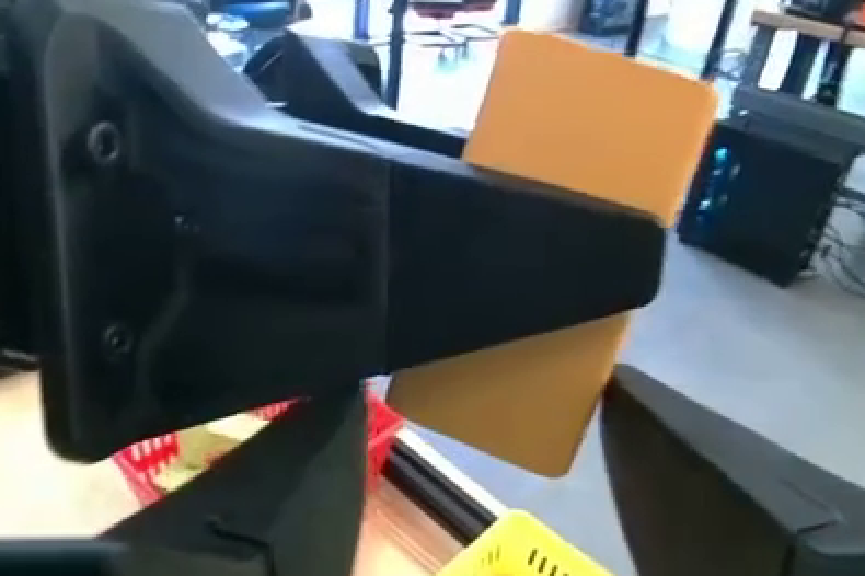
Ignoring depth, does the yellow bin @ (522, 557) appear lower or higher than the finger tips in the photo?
lower
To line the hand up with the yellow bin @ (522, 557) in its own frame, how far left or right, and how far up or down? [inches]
1.7 to the right and 9.3 down
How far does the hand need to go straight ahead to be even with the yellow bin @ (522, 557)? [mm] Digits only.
224
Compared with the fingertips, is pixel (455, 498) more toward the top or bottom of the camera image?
bottom
